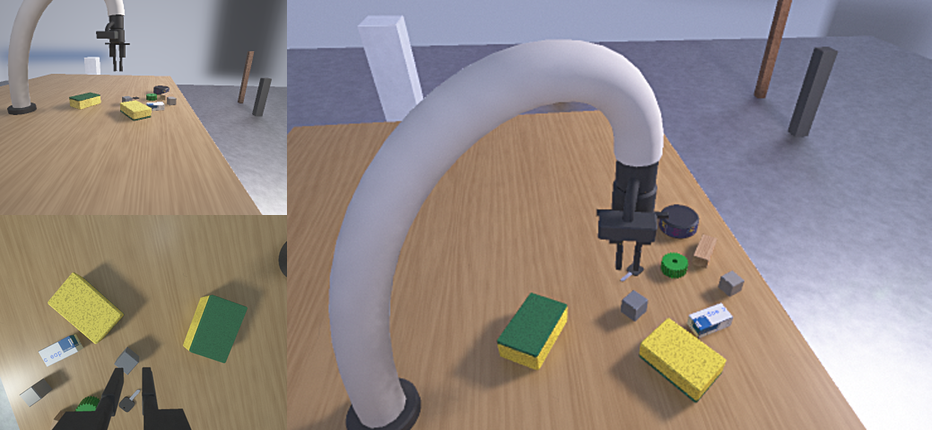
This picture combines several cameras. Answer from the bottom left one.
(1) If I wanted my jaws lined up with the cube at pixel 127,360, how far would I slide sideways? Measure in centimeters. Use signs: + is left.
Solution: 1.9
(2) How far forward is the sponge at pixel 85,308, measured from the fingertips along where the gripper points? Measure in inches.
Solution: 4.3
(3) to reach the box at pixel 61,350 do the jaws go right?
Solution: no
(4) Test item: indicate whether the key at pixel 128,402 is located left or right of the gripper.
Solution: left
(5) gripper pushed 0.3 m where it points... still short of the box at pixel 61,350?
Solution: no
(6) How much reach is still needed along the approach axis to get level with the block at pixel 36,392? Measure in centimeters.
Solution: 11.4
